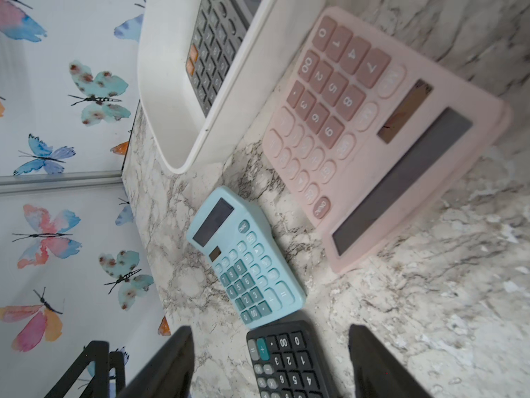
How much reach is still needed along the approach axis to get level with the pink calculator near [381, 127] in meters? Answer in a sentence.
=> To be level with the pink calculator near [381, 127], the gripper must still advance 0.086 m.
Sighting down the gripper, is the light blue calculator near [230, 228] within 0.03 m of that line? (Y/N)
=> N
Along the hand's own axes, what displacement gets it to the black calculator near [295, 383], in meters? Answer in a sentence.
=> The gripper should go 0.029 m right, 0.167 m down and 0.077 m forward.
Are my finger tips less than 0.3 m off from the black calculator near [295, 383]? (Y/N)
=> Y
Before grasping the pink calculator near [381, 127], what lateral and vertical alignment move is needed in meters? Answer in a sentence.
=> The alignment correction needed for the pink calculator near [381, 127] in the gripper's own frame is 0.069 m right and 0.065 m up.
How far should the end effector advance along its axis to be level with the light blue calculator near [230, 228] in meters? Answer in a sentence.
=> The approach-axis offset between the TCP and the light blue calculator near [230, 228] is 0.165 m.
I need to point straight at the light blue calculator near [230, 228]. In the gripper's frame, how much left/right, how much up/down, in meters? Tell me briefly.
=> Move the gripper 0.042 m left and 0.049 m down.
